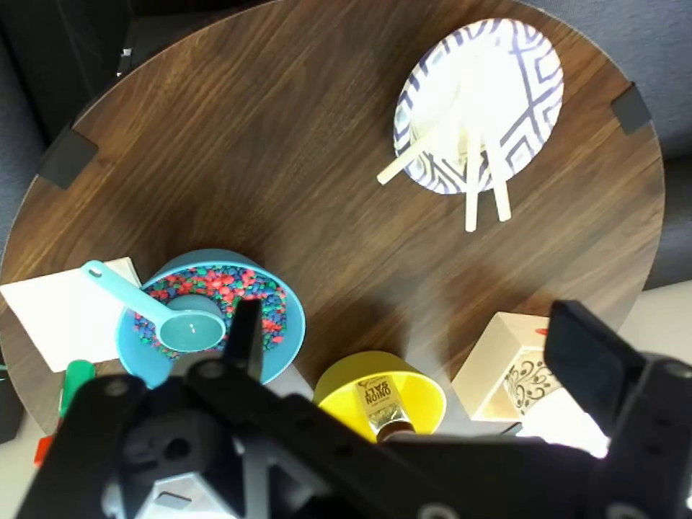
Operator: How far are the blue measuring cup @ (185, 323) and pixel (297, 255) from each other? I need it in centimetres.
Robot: It comes to 13.6 cm.
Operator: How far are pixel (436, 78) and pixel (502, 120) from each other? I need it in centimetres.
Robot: It comes to 8.6 cm.
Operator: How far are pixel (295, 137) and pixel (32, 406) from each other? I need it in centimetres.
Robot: It comes to 42.1 cm.
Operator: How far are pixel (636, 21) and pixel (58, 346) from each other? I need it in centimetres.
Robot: It comes to 128.9 cm.
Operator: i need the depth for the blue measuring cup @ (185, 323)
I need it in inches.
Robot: Estimated at 18.2 in.
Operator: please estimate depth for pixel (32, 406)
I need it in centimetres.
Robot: About 56.5 cm from the camera.
